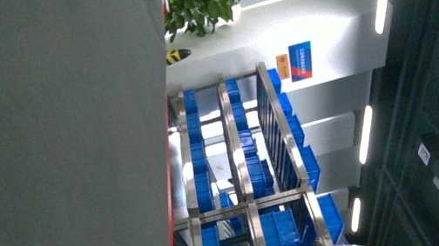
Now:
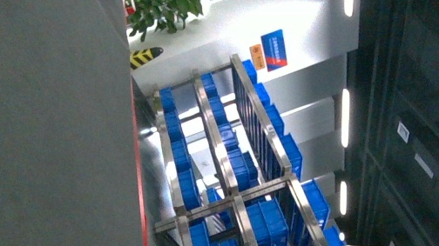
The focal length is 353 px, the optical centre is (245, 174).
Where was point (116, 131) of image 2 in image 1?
[151, 131]
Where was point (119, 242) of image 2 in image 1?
[150, 241]
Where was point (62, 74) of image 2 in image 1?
[110, 71]
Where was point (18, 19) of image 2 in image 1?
[77, 16]
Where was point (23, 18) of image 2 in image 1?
[81, 15]
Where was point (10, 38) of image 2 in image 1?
[70, 34]
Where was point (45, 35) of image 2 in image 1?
[98, 32]
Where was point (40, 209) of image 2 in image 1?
[86, 203]
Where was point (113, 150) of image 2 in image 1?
[148, 149]
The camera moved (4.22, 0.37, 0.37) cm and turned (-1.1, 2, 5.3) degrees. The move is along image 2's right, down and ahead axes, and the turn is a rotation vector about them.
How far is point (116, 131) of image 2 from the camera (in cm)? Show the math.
Match in image 1: (151, 131)
Lens distortion: small
With the camera's turn undone = (151, 131) rotated by (1.1, -2, -5.3) degrees = (134, 133)
Shift in x = 134 − 116 = 18 px
Pixels from centre = 134 − 245 = -111 px
Depth = (focal length × move right − pixels from centre × move ahead) ÷ shift = (353 × 4.22 − (-111) × 0.37) ÷ 18 = (1489.66 − (-41.07)) ÷ 18 = 1530.73 ÷ 18 = 85.0 cm
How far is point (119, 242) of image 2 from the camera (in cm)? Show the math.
Match in image 1: (150, 241)
Lens distortion: small
With the camera's turn undone = (150, 241) rotated by (1.1, -2, -5.3) degrees = (143, 244)
Shift in x = 143 − 119 = 24 px
Pixels from centre = 143 − 245 = -102 px
Depth = (focal length × move right − pixels from centre × move ahead) ÷ shift = (353 × 4.22 − (-102) × 0.37) ÷ 24 = (1489.66 − (-37.74)) ÷ 24 = 1527.4 ÷ 24 = 63.6 cm
